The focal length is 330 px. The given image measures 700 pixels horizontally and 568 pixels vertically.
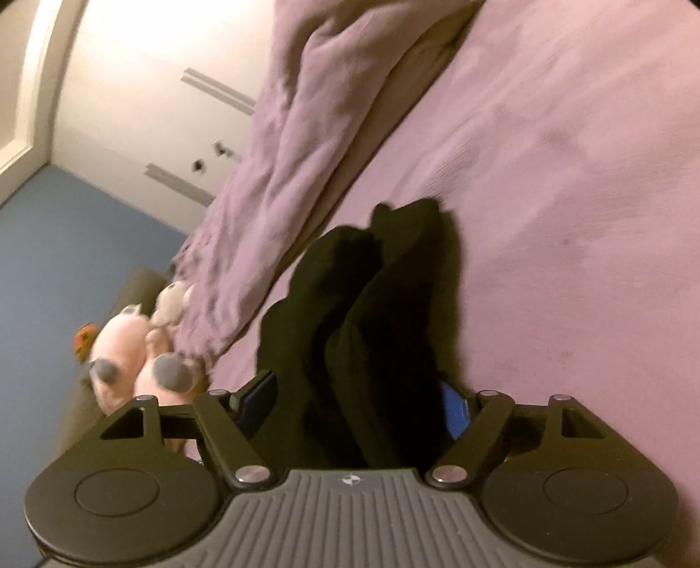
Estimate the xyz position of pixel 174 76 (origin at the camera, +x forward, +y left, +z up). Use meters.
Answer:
(1.561, 1.079, 1.299)

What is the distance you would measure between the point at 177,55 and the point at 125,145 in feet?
2.56

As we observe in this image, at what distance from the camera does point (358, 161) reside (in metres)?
0.41

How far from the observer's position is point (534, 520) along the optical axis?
0.125 feet

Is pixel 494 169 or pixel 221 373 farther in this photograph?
pixel 221 373

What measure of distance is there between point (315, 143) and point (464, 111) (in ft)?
0.76

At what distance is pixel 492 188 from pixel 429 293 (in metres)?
0.07

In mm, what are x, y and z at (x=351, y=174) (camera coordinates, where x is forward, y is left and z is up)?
(420, -2, 144)

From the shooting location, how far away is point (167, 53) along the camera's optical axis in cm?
144.3

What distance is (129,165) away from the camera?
196.3 cm

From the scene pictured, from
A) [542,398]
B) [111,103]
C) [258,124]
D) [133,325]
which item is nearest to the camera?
[542,398]

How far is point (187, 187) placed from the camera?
2138 mm

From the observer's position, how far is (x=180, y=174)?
205.7 centimetres

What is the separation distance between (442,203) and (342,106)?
0.789ft

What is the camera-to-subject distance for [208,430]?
7.0 cm

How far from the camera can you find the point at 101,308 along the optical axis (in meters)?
1.72

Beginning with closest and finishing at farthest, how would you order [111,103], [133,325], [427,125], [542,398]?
[542,398] → [427,125] → [133,325] → [111,103]

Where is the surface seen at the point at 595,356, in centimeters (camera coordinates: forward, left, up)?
(8.8, -8.3, -2.3)

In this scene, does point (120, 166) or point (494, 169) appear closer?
point (494, 169)

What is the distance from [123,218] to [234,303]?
2224 mm

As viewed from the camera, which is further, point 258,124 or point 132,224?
point 132,224

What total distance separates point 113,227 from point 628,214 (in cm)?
274.0

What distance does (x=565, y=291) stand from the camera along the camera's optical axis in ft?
0.36
